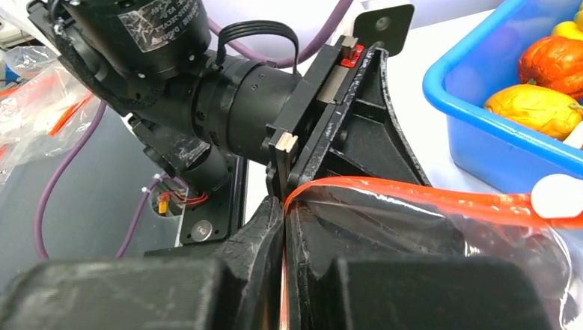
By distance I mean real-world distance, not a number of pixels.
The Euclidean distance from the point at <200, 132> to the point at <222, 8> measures 46 centimeters.
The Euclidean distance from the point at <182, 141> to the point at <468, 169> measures 32 centimeters.
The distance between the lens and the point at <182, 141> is 36 centimeters.
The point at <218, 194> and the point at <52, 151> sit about 42 centimeters from each other.
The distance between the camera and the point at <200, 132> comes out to 19 centimeters.
